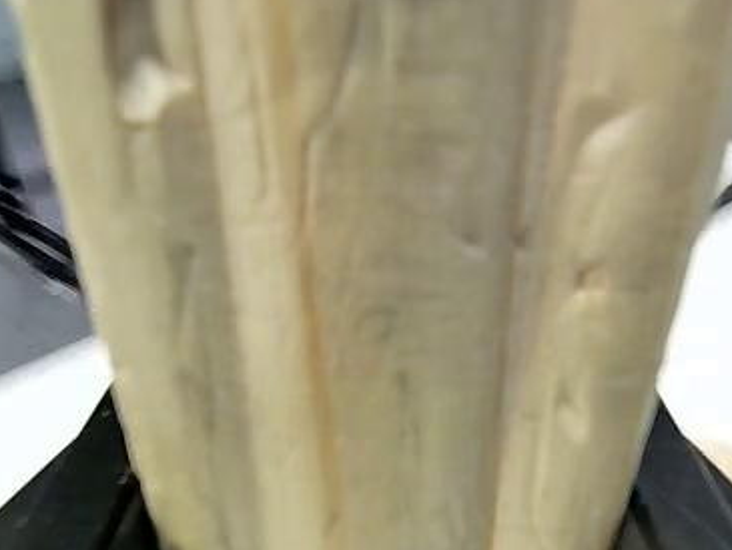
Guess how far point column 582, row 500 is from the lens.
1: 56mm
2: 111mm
1: 56mm
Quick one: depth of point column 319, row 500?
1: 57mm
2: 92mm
1: 57mm
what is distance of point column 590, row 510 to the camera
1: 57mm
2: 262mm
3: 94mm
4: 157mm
1: 57mm
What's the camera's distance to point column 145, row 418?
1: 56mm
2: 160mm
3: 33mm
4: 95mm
1: 56mm
